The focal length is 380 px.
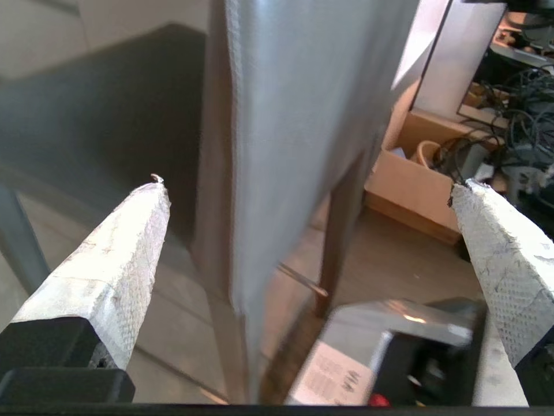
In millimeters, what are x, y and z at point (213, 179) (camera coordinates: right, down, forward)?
(-38, -17, 225)

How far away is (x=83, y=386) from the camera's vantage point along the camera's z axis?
2.57 inches

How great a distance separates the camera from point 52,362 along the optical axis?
7.0 centimetres

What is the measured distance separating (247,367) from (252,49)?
12.69 inches

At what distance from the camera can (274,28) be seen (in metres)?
0.170

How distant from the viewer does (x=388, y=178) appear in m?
1.036

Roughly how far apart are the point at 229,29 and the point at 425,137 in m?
1.077

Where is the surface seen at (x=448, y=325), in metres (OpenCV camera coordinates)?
(0.282, 0.192, 0.601)

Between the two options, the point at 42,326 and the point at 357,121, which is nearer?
the point at 42,326

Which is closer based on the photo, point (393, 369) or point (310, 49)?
point (310, 49)

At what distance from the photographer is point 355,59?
278 millimetres

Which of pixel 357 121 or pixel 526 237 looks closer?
pixel 526 237

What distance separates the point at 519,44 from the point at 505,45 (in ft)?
0.181

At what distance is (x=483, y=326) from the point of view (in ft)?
1.328

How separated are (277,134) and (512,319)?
15.3 cm

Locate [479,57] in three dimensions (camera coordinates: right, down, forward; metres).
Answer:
(0.584, -0.433, 1.058)

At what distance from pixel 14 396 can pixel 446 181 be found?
1.038m

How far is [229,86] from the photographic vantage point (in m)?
0.179

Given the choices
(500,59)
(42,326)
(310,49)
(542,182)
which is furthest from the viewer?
(500,59)

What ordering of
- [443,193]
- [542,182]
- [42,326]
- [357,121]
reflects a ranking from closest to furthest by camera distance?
[42,326], [357,121], [542,182], [443,193]

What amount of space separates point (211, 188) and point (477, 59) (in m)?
1.118

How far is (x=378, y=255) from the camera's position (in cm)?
101.5

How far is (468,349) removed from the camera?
42.7 centimetres
